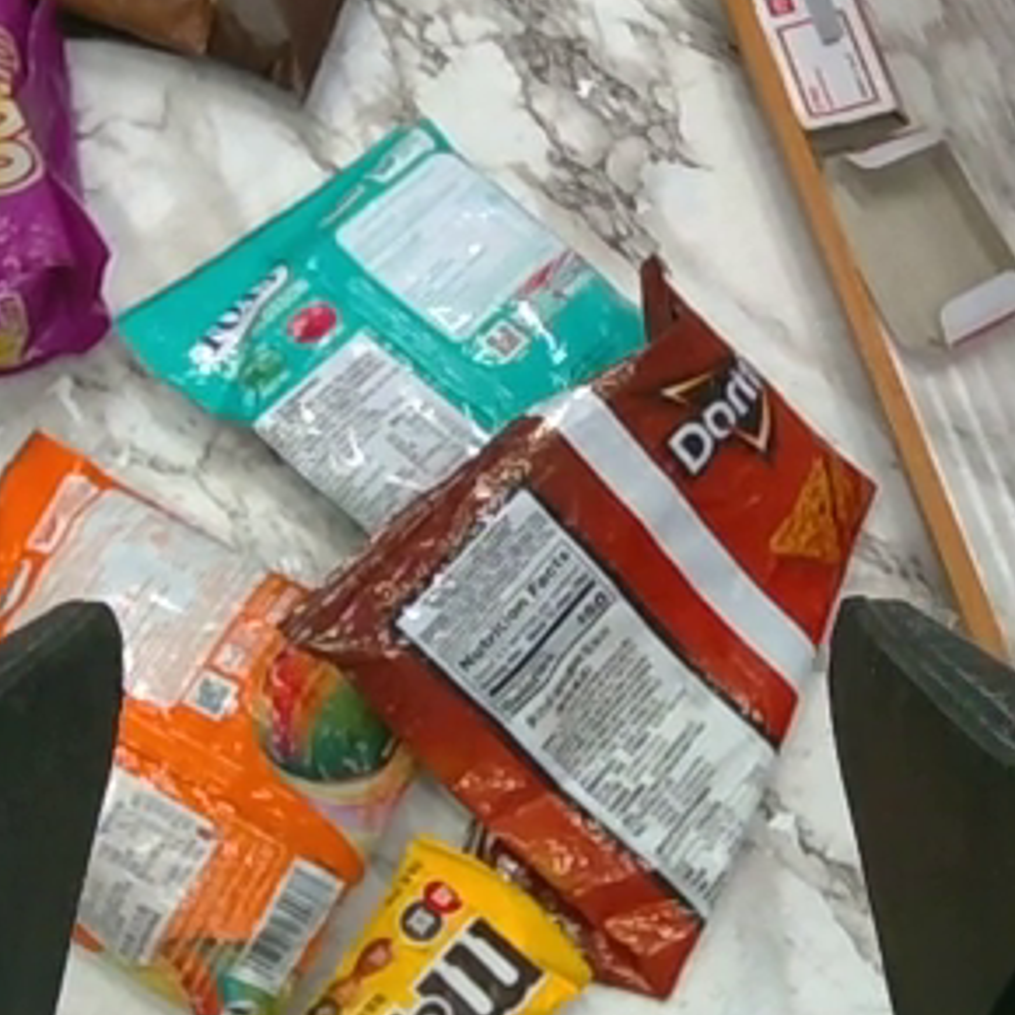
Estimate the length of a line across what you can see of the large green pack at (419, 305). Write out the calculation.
True size ~ 12.1 cm
Edge pixels: (249, 423), (537, 224)
Size in pixels = sqrt((537 - 249)**2 + (423 - 224)**2) = 350 px
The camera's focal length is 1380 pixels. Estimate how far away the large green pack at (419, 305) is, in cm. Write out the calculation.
Depth = focal length * true size / size in pixels = 1380 * 12.1 / 350 = 47.7 cm
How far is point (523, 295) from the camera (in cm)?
45.9
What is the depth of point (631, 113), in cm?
52.5
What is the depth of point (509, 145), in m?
0.515
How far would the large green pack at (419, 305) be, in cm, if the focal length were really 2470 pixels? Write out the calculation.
Depth = focal length * true size / size in pixels = 2470 * 12.1 / 350 = 85.4 cm
